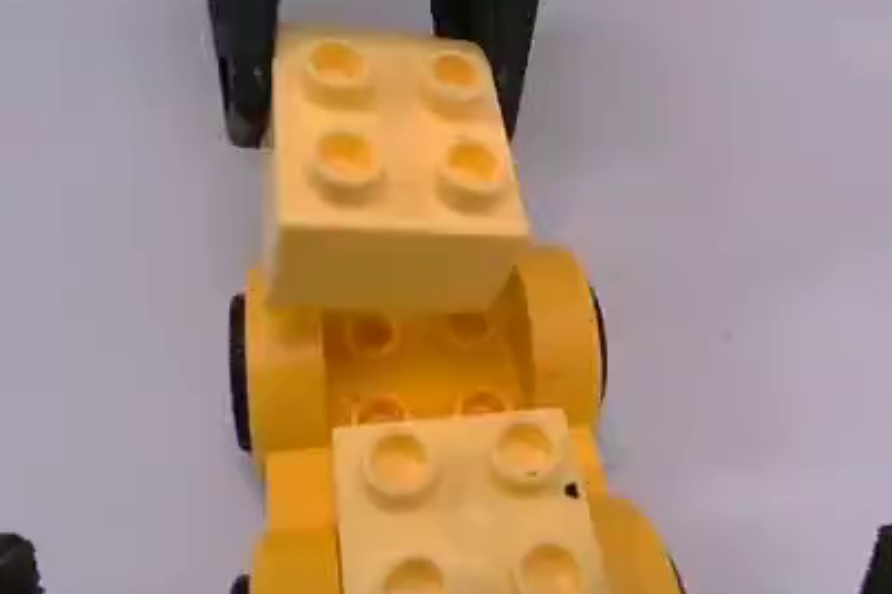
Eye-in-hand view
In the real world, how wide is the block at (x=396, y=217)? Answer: 3 cm
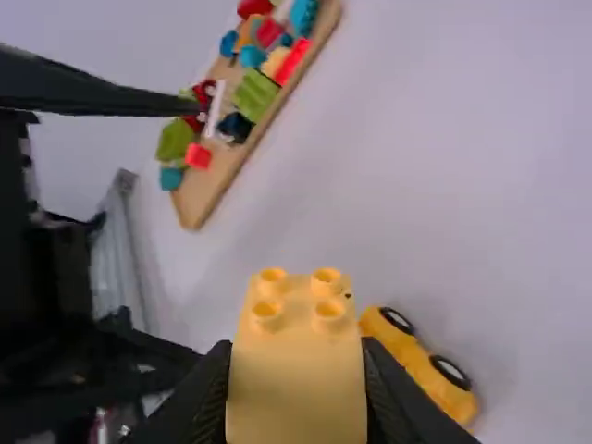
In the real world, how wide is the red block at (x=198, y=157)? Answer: 4 cm
